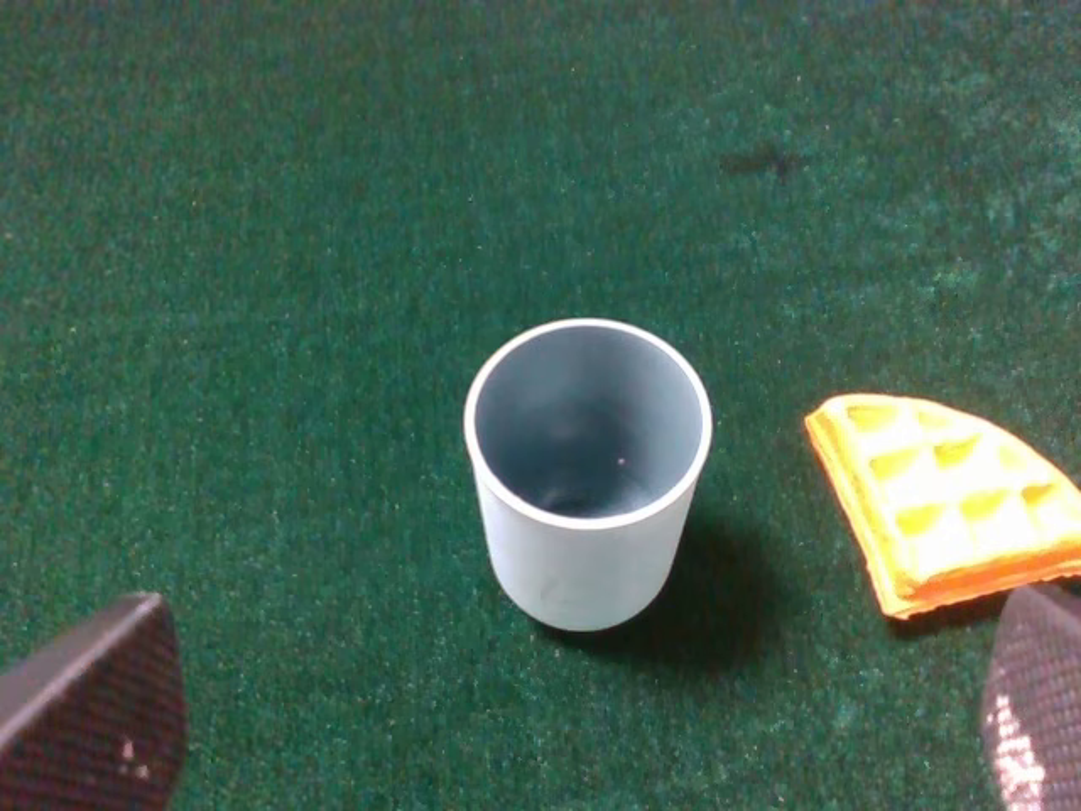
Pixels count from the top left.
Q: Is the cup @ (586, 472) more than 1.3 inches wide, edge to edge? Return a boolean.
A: true
